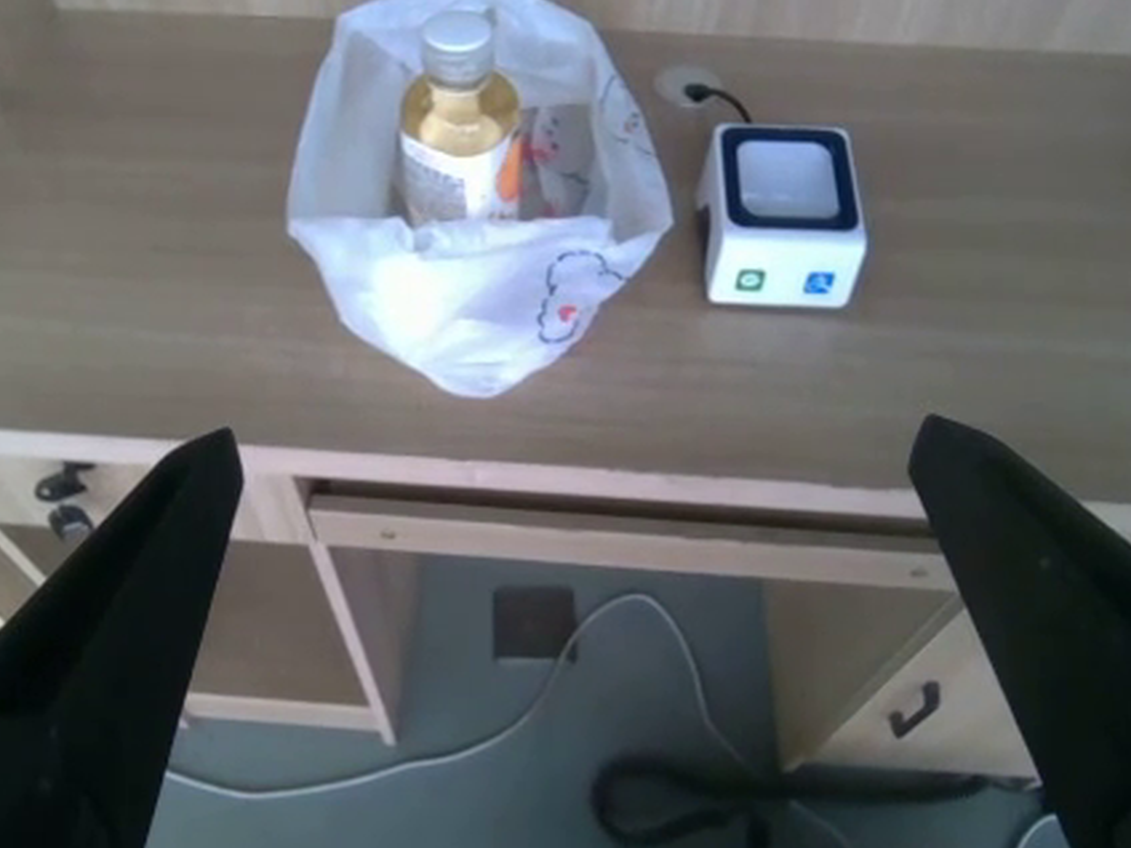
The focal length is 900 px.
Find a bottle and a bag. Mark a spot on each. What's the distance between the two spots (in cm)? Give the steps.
Bottle: pixel (457, 102), depth ≈ 48.7 cm
Bag: pixel (470, 297), depth ≈ 50.3 cm
Difference in the image plane ≈ 10.4 cm
Depth difference = 50.3 - 48.7 = 1.6 cm
Straight-line distance = √(difference in the image plane² + depth difference²) = √(10.4² + 1.6²) = 10.5 cm
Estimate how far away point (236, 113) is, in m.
0.73
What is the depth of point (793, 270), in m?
0.58
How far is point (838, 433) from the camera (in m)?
0.55
